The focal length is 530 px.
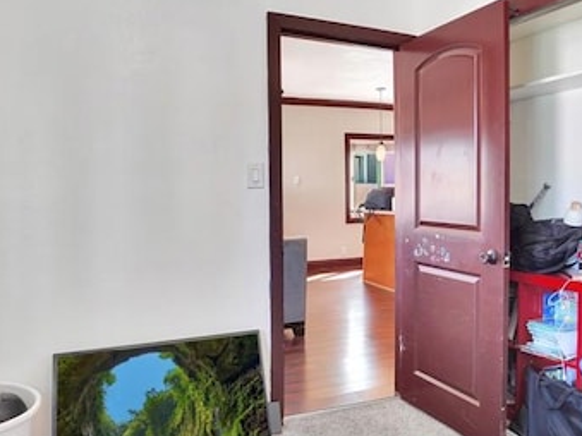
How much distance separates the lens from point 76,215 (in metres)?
2.31

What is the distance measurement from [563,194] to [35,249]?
2505 millimetres

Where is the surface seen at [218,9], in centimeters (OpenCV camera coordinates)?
(-35, -101, 252)

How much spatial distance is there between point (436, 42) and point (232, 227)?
1.39 meters

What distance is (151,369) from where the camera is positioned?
2.39 meters

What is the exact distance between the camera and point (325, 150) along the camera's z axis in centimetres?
787

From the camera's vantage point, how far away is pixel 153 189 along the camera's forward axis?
244 centimetres

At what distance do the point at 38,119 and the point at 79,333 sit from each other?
0.95m

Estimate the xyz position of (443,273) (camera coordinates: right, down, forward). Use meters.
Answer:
(0.76, 0.27, 2.61)

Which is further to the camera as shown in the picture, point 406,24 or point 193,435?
point 406,24

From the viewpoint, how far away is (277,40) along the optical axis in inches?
103

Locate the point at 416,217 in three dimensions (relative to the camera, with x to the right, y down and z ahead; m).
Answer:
(0.67, -0.01, 2.80)

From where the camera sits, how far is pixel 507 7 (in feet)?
7.26

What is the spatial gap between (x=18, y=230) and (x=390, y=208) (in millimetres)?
4985

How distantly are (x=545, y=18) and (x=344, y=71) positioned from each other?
3446 millimetres

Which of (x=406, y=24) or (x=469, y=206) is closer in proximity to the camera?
(x=469, y=206)

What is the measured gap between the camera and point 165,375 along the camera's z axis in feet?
7.89

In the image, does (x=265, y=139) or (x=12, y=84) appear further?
(x=265, y=139)

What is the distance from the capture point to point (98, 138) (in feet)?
7.65

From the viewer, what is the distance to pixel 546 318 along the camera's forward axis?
2.53 metres

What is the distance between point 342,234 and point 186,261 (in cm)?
574
